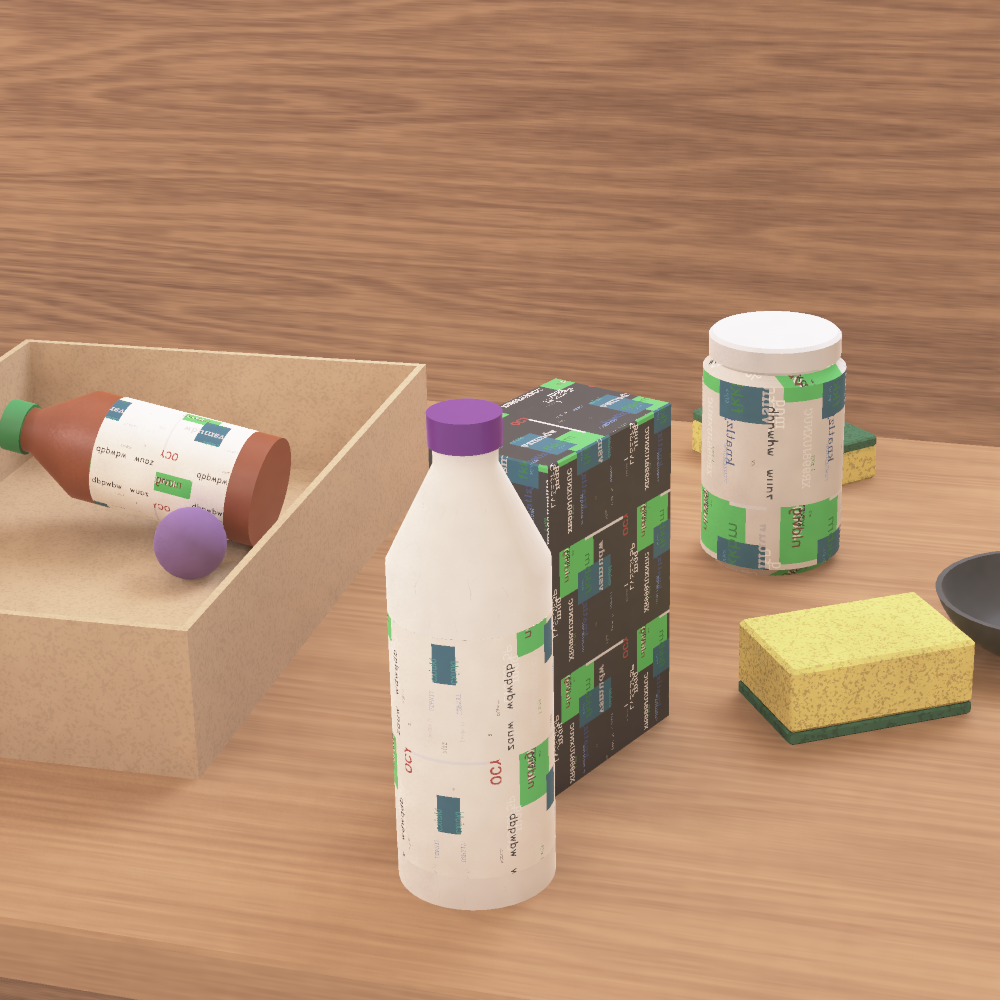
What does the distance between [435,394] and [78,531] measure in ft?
1.426

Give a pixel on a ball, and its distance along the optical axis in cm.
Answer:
(190,543), 120.5 cm

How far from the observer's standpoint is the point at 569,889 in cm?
93.2

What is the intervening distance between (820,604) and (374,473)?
0.259m

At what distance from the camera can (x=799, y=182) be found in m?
1.532

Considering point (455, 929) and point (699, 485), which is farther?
point (699, 485)

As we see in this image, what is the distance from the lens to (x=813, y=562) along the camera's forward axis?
48.05 inches

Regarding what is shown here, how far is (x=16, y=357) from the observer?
1.380m

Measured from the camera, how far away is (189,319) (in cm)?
171.0

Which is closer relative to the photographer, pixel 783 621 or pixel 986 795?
pixel 986 795

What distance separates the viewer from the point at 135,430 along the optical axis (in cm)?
124.8

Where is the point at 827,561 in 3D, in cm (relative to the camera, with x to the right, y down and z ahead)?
(18.1, 3.4, 124.0)

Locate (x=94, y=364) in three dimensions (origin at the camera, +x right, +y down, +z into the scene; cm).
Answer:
(-25.1, -8.4, 139.0)

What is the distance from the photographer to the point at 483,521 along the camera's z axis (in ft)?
2.849

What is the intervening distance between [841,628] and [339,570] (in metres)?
0.284

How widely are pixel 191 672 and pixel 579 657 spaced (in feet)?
0.572

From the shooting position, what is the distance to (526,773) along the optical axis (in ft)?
2.965

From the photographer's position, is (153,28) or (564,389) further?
(153,28)
